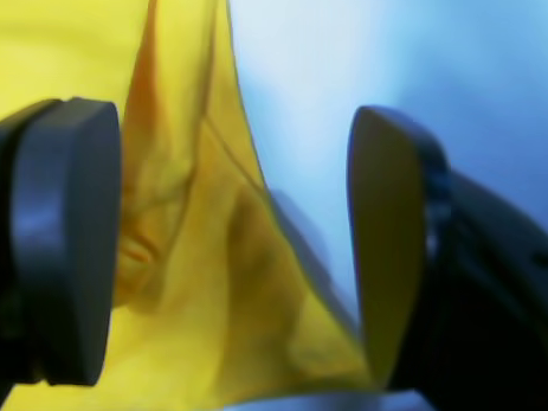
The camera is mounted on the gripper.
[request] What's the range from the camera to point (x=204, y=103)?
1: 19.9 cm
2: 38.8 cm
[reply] 1
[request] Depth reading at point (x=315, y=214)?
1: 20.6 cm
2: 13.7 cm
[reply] 1
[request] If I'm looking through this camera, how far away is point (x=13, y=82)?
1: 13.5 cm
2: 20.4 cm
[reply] 2
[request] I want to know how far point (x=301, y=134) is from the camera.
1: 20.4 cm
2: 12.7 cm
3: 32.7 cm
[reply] 1
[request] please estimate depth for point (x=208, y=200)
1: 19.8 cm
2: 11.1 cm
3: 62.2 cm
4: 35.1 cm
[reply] 1
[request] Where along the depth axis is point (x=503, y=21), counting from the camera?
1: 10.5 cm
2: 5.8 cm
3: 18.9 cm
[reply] 3
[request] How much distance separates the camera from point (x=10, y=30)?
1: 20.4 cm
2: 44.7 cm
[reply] 1
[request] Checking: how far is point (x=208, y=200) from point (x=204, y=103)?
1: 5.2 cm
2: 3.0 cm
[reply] 2
